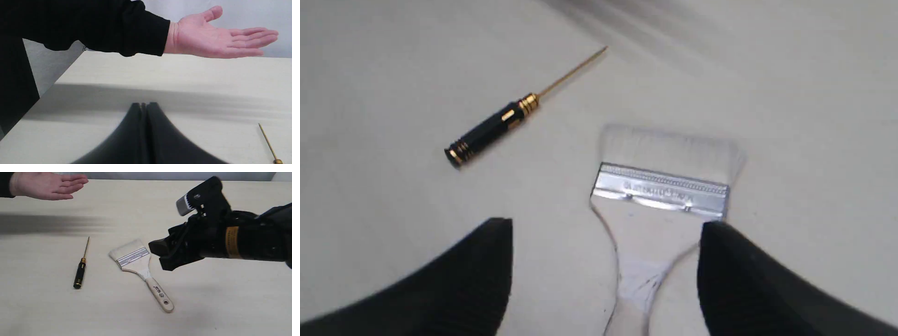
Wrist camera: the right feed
Along the approach vector, what's the offset from the TCP to the brush seen at (x=660, y=189)? Answer in centimeters. Number only. 17.0
State whether the screwdriver seen at (x=496, y=126) appears left or right of the gripper. left
Work out how far left or right the brush seen at (x=660, y=189) is from the claw. Answer in centimeters. right: 4.0
